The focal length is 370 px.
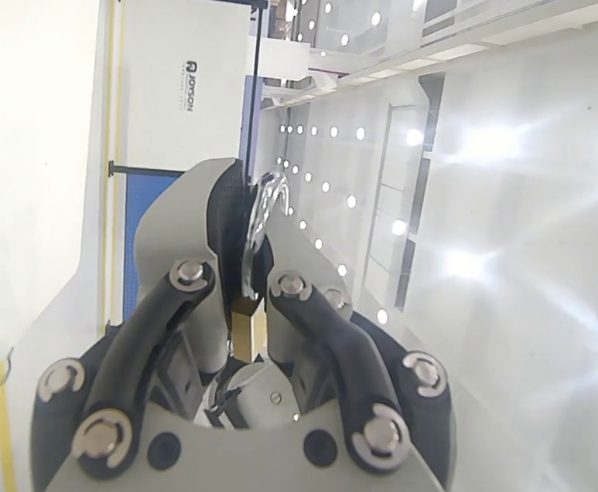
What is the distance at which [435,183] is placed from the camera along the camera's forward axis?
625.8cm

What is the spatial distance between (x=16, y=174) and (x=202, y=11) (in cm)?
275.2

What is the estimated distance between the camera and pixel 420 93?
20.889 feet

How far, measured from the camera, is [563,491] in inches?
180.16

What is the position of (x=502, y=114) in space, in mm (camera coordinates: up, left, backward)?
(1886, -2933, -5371)

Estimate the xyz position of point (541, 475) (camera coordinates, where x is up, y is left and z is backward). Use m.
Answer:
(-2.699, -2.843, -4.785)

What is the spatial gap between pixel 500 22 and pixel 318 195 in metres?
4.747

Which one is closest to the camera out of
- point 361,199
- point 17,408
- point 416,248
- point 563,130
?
point 17,408

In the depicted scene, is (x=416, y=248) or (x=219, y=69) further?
(x=416, y=248)

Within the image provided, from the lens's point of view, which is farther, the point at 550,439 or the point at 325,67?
the point at 325,67

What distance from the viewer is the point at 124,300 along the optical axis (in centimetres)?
318.7

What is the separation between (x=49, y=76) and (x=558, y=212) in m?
5.725

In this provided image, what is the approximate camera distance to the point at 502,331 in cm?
539.5

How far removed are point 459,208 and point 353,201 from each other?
2225 millimetres

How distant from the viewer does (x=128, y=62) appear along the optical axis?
2.575 m

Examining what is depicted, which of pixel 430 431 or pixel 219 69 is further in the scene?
pixel 219 69

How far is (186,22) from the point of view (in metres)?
2.529

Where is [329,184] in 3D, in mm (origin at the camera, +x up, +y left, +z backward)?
(1375, -670, -8241)

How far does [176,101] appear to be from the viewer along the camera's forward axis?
2.712 m

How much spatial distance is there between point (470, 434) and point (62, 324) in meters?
5.275

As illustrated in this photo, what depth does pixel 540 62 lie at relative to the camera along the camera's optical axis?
4.940 metres

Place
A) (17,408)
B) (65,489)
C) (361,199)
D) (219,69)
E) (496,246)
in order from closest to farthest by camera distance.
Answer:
(65,489), (17,408), (219,69), (496,246), (361,199)

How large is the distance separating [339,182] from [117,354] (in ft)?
26.615
